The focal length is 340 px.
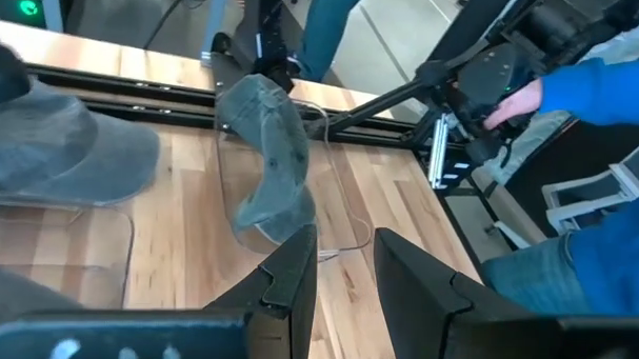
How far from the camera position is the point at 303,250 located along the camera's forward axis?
0.279ft

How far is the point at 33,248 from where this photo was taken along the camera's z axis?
0.35 meters

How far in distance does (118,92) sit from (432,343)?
1.951 feet

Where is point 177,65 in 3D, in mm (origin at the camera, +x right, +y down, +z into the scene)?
(-261, -209, 629)

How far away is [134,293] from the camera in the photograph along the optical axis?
366 millimetres

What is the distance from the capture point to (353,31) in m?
3.40

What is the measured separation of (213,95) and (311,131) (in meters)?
0.18

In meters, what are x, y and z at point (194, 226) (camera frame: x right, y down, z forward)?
(-0.163, 0.062, 0.442)

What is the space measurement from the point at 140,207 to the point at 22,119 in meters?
0.15

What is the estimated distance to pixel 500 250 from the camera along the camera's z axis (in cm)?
210.9

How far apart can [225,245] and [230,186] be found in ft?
0.32

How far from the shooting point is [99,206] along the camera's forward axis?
411 mm

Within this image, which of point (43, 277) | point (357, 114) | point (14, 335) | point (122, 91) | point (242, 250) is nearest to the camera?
point (14, 335)

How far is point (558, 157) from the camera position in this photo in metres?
2.13

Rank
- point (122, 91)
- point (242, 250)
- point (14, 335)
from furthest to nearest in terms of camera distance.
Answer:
point (122, 91) > point (242, 250) > point (14, 335)

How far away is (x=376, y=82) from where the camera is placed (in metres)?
2.90

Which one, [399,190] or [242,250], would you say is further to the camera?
[399,190]

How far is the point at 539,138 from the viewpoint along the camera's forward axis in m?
2.27

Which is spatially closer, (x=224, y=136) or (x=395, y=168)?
(x=224, y=136)

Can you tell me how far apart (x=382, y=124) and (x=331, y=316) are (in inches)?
17.72

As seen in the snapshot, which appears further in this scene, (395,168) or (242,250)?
(395,168)

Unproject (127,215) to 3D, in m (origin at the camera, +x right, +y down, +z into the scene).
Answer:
(-0.236, 0.044, 0.418)

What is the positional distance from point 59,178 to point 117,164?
0.07 m
